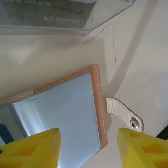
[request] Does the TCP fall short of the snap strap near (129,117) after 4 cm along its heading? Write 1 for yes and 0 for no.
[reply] 0
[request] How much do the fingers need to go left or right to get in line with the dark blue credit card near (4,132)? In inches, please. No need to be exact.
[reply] 2 in to the left
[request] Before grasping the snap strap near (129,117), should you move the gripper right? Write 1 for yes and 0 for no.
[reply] 1
